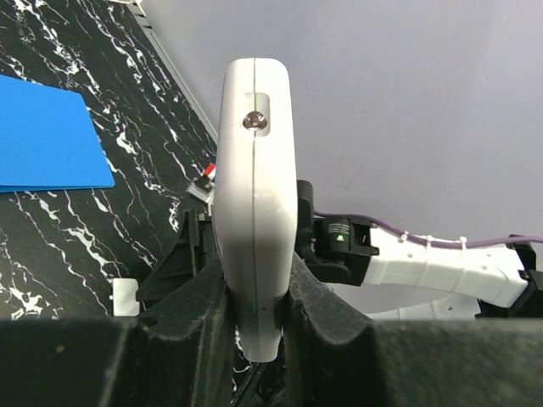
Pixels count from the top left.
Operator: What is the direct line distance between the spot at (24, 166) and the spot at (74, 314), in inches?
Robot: Approximately 7.2 inches
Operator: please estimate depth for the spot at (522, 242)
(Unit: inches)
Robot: Approximately 18.2 inches
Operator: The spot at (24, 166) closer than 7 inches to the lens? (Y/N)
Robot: N
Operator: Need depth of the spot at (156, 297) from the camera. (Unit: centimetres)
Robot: Approximately 43.1 centimetres
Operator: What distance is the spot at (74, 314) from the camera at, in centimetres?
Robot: Approximately 40.8 centimetres
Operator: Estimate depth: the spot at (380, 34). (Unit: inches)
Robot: Approximately 26.3 inches
